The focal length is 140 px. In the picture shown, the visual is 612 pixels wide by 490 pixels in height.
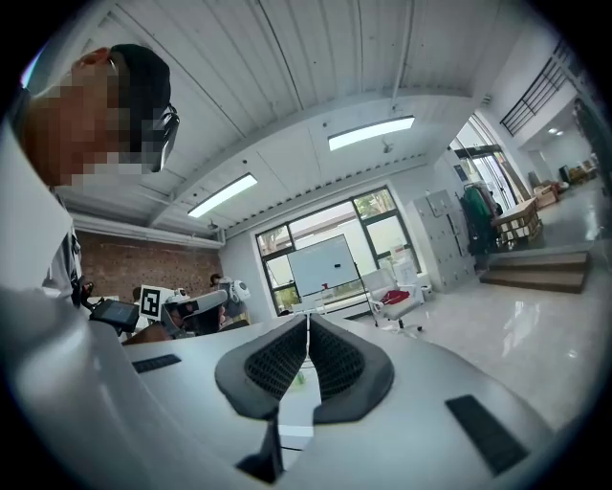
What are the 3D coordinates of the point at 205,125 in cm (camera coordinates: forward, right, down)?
(103.9, -104.5, -119.6)

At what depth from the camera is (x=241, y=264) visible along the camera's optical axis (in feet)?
9.26

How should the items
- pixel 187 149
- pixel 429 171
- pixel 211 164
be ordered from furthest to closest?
pixel 429 171, pixel 211 164, pixel 187 149

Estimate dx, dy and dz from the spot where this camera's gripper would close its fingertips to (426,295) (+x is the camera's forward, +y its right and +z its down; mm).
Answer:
(1716, 1878, 763)

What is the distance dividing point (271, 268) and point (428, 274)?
10.041 ft

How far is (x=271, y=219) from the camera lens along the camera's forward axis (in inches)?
122.57

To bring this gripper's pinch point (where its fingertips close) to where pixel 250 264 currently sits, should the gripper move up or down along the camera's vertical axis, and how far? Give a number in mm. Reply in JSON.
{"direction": "down", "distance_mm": 377}

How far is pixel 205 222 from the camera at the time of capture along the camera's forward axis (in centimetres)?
271.9

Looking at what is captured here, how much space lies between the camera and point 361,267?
9.347 ft

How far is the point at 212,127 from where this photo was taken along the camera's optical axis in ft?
3.63

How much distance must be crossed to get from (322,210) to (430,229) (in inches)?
85.05

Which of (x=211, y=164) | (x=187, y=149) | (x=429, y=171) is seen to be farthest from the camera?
(x=429, y=171)

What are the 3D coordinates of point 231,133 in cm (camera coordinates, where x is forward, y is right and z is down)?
(130.0, -86.4, -125.0)

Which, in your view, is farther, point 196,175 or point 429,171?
point 429,171

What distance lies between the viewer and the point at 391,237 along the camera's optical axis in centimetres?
272.5

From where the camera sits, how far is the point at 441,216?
2087 mm

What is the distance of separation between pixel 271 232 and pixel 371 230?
212.5cm

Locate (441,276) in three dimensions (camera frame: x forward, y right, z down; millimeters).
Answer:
(1921, 2280, 561)

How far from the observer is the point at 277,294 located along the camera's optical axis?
2.75 metres

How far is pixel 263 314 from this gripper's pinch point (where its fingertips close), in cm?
301.3

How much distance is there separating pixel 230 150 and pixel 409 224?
3.32 meters

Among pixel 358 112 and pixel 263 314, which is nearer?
pixel 358 112

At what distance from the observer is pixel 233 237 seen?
3088mm

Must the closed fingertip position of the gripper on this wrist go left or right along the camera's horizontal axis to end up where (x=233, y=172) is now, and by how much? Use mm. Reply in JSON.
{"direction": "left", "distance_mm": 1117}

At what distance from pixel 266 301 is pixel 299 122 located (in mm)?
2923

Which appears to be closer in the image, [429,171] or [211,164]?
[211,164]

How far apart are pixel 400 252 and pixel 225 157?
320.3cm
